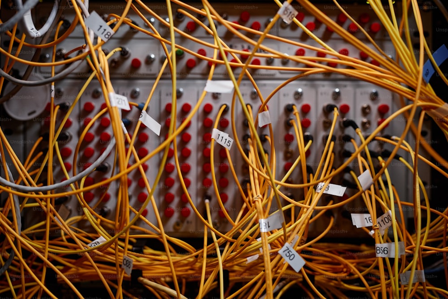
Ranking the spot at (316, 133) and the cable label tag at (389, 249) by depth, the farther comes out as the spot at (316, 133).
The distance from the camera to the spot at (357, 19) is 38 centimetres.
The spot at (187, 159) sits 38 centimetres from the camera.
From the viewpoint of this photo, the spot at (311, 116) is 38 centimetres away.
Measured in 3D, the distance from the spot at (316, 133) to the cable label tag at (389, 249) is 15 centimetres.
